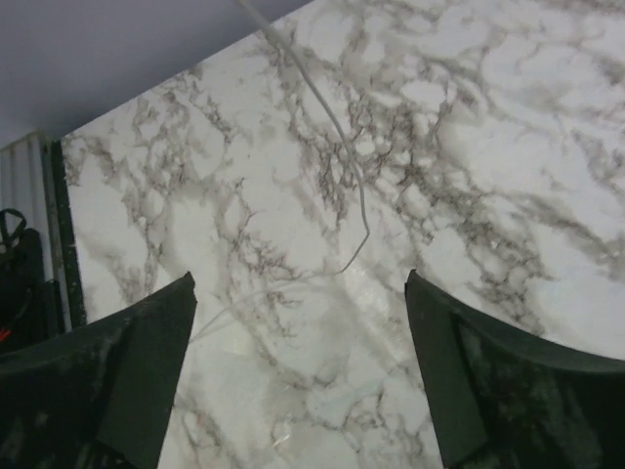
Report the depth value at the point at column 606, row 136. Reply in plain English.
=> The point at column 606, row 136 has a depth from the camera of 0.370 meters.
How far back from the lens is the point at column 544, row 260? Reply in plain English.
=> The picture puts the point at column 544, row 260 at a depth of 0.332 meters.
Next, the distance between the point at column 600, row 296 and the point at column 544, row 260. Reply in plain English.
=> As the crow flies, the point at column 600, row 296 to the point at column 544, row 260 is 0.049 meters.
